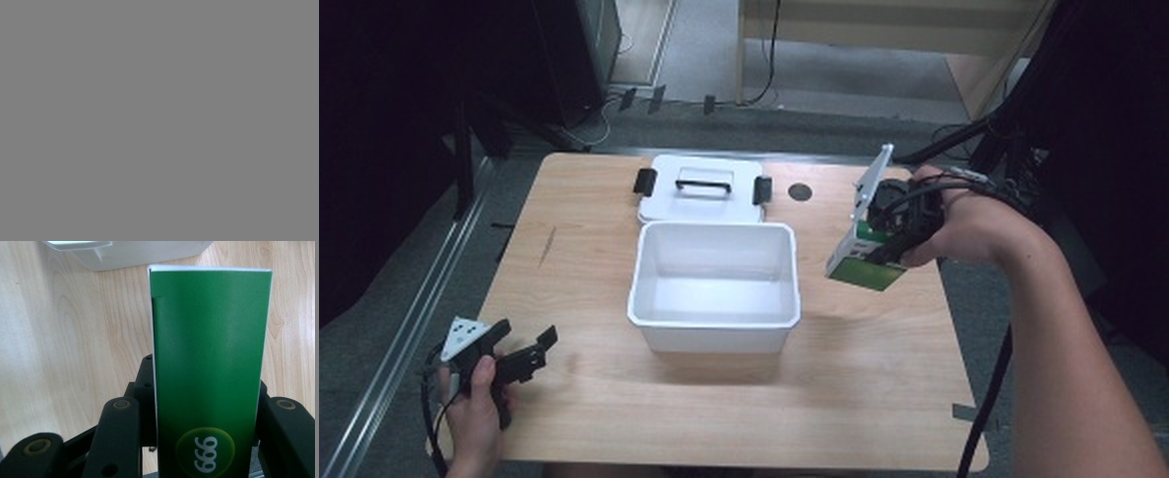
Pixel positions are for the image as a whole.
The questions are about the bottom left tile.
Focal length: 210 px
Q: Need depth of the spot at pixel (245, 377) from the camera.
1: 0.064 m
2: 0.105 m
A: 1
Q: The spot at pixel (237, 400) or the spot at pixel (92, 388): which one is farther away from the camera?
1: the spot at pixel (237, 400)
2: the spot at pixel (92, 388)
A: 2
Q: distance camera the green carton at (211, 363)
1: 0.063 m
2: 0.036 m
A: 1
Q: From the camera, how far is the spot at pixel (99, 432)?
1: 0.039 m
2: 0.062 m
A: 2
Q: What depth does the camera see the spot at pixel (197, 354) at?
1: 0.039 m
2: 0.062 m
3: 0.101 m
4: 0.024 m
A: 2
Q: Let me know the depth of the spot at pixel (209, 437).
1: 0.037 m
2: 0.070 m
3: 0.134 m
A: 2
